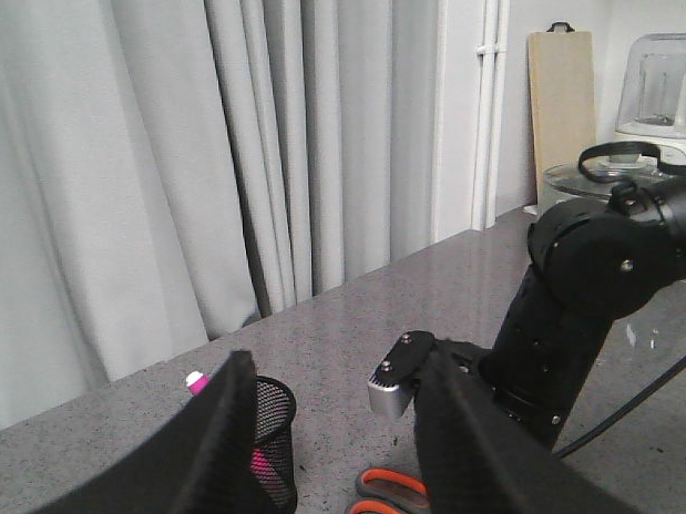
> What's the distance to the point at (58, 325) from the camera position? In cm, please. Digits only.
59.0
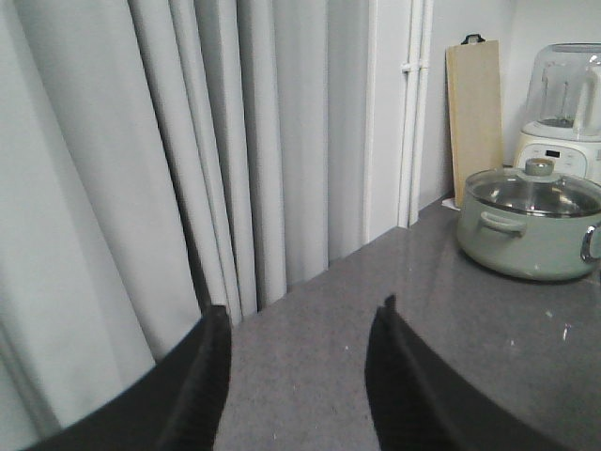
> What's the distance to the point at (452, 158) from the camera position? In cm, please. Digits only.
115.8
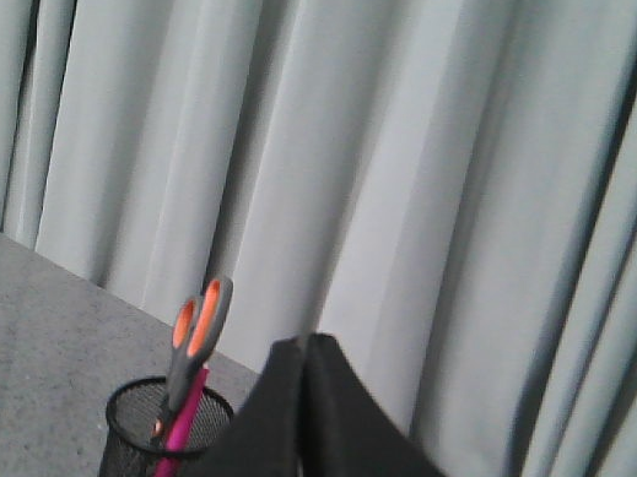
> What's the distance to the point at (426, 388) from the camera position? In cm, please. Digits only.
66.9
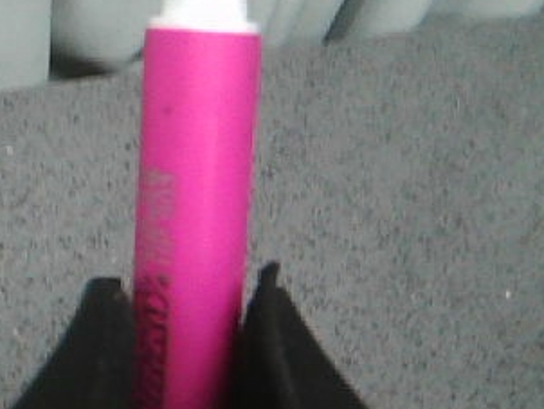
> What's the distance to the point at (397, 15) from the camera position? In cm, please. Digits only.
55.2
